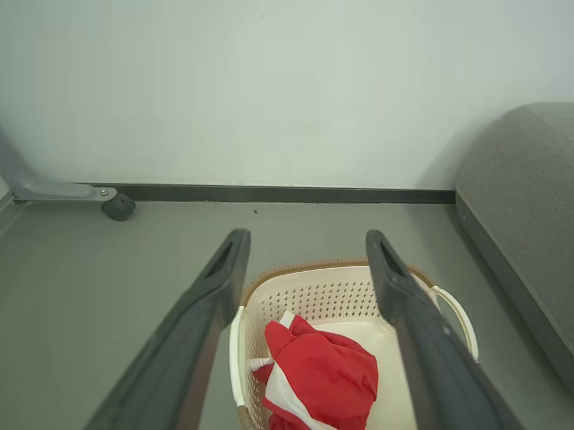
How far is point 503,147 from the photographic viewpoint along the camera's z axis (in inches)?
20.78

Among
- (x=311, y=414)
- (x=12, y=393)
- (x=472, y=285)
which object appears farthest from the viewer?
(x=472, y=285)

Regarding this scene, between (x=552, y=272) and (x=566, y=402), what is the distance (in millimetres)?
244

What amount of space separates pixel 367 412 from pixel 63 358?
0.481m

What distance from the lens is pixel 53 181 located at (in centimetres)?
67.6

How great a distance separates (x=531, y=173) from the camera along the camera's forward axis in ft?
1.531

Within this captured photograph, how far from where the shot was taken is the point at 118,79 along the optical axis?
21.34 inches

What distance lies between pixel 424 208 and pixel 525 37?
415 millimetres

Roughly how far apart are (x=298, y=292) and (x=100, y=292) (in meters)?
0.375

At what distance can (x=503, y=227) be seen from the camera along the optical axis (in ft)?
1.702

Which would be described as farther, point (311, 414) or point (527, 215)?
point (527, 215)

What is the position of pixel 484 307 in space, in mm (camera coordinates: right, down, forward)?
(409, 192, 555)

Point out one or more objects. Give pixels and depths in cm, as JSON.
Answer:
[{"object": "cream basket", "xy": [341, 287], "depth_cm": 46.7}]

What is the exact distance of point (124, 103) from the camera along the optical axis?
570mm

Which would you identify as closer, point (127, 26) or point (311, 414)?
point (311, 414)

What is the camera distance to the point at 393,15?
0.487 metres

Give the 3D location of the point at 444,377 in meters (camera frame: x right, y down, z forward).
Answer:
(0.034, 0.036, 0.058)

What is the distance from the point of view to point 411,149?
2.187 ft
